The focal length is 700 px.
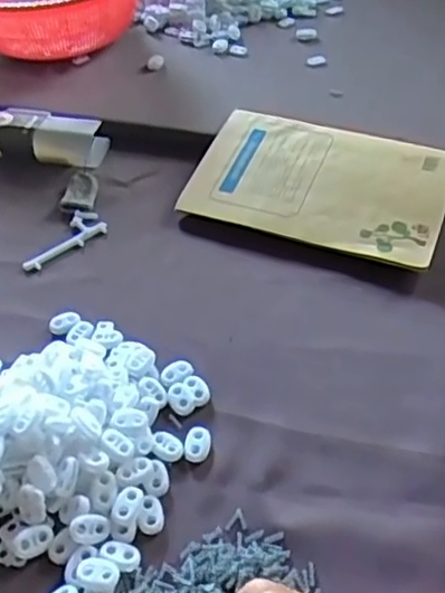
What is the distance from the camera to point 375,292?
0.53m

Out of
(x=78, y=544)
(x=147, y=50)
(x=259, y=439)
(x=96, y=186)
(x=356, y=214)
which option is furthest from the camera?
(x=147, y=50)

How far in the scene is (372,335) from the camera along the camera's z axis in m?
0.50

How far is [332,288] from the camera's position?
53.0cm

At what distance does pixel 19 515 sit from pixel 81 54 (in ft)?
1.72

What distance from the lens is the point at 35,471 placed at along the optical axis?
1.333 ft

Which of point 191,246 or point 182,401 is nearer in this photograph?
point 182,401

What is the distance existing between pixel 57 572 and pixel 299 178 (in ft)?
1.17

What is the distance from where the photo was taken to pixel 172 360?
1.573ft

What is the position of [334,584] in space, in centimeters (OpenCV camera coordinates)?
(5.9, 15.1, 38.5)

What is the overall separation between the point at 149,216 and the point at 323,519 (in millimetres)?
301

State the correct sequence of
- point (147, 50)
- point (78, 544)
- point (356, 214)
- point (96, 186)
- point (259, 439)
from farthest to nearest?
point (147, 50), point (96, 186), point (356, 214), point (259, 439), point (78, 544)

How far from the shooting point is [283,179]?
597mm

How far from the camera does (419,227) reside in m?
0.55

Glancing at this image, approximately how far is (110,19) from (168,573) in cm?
64.0

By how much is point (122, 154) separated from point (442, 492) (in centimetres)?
41.4

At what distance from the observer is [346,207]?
1.849 feet

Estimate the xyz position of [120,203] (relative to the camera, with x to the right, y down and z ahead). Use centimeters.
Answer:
(-9.1, -8.3, 61.7)

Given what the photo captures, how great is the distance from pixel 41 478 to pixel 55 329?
130 mm

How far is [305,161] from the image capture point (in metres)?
0.60

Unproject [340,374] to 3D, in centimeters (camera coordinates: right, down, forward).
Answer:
(7.8, 5.1, 47.3)

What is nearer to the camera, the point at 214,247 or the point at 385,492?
the point at 385,492

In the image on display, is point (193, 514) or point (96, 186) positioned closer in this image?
point (193, 514)
